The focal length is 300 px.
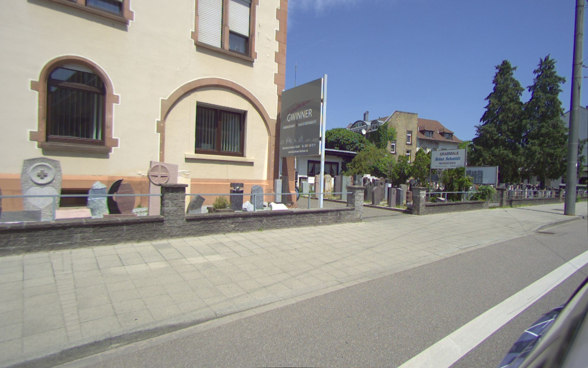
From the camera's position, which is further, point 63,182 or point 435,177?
point 435,177

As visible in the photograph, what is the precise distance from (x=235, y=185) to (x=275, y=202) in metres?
1.53

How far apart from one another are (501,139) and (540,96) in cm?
583

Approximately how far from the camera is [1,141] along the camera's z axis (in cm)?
666

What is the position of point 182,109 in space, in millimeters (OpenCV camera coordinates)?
(-3207, -2024, 9090)

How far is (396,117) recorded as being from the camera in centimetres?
4912

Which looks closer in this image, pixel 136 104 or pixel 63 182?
pixel 63 182

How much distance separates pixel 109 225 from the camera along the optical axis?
5322mm

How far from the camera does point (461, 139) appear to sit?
53685mm

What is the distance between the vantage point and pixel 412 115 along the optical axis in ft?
165

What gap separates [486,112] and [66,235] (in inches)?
1831

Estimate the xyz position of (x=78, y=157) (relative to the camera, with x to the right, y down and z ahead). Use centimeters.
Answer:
(-523, -54, 751)

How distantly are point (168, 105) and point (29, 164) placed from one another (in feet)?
12.2

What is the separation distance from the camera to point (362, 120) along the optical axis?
178 ft

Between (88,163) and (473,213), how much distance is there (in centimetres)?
1378

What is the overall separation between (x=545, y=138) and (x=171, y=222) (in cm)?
4140

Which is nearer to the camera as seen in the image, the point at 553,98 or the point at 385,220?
the point at 385,220

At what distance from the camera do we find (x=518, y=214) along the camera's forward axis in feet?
42.7

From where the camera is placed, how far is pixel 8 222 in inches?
199

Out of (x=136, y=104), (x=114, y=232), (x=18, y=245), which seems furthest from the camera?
(x=136, y=104)

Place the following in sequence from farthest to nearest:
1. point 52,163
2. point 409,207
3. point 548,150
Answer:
point 548,150 → point 409,207 → point 52,163

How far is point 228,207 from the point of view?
818 cm

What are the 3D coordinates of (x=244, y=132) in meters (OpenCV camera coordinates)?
(-1.58, -1.62, 10.54)
